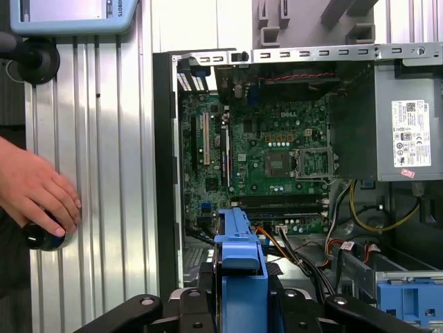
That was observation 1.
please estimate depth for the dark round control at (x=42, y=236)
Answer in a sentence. I'd say 0.45 metres.
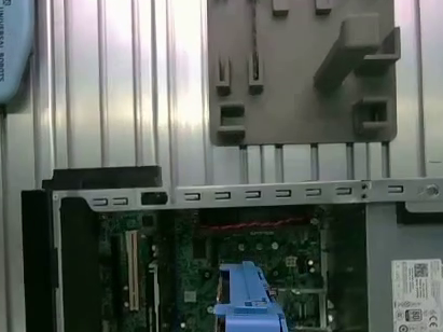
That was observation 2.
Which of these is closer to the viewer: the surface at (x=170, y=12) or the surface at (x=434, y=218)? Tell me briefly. The surface at (x=434, y=218), it seems.
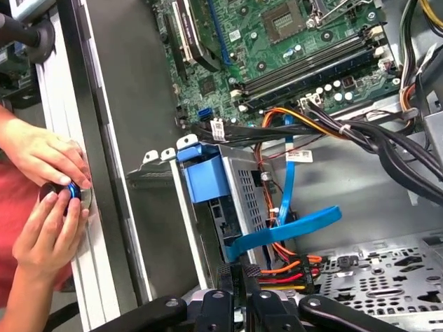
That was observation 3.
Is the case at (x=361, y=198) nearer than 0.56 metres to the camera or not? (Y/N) Y
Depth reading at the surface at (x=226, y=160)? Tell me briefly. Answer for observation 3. 0.20 metres from the camera.
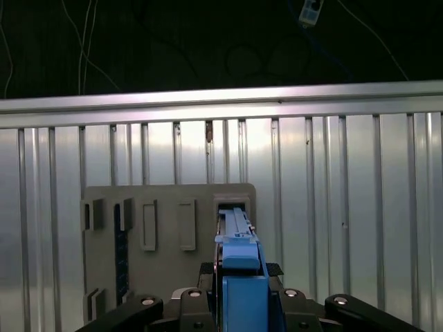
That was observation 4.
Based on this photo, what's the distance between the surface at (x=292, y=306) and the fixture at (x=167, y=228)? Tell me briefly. Around 0.24 metres.
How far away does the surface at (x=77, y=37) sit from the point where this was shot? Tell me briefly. Estimated at 1.20 metres.
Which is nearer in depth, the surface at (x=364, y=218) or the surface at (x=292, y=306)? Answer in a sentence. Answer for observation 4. That would be the surface at (x=292, y=306).
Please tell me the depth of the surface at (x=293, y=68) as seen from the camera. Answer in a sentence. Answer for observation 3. Its depth is about 0.31 metres.
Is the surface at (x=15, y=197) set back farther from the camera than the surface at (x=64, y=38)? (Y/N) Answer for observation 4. N
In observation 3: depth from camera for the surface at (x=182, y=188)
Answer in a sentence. Its depth is about 0.21 metres.
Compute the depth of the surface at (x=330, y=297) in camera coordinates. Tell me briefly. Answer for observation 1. Approximately 0.11 metres.
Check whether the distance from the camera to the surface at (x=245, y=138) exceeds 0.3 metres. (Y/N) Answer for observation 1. Y
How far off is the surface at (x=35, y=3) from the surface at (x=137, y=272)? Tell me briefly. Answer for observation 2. Approximately 0.33 metres.
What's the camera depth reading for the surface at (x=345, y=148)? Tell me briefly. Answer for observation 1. 0.41 metres, roughly.
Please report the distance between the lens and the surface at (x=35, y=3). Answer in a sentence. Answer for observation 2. The depth is 0.51 metres.
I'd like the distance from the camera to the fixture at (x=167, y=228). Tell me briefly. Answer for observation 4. Looks like 0.32 metres.
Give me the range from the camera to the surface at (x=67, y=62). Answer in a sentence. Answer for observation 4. That's 1.20 metres.
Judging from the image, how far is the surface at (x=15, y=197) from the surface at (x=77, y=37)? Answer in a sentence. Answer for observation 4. They're about 1.12 metres apart.
